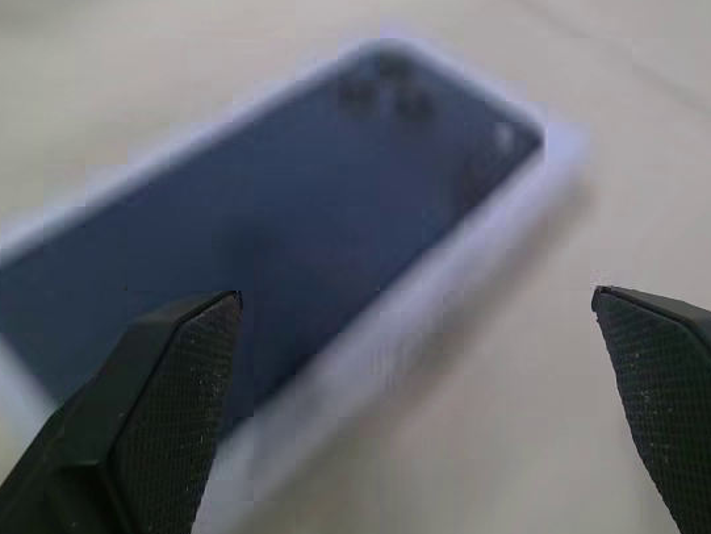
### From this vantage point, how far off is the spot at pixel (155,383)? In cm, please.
6.6 centimeters from the camera.

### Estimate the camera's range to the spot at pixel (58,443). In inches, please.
The spot at pixel (58,443) sits about 2.3 inches away.

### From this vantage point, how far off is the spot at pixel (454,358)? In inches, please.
5.9 inches, roughly.

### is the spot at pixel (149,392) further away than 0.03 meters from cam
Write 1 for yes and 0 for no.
1

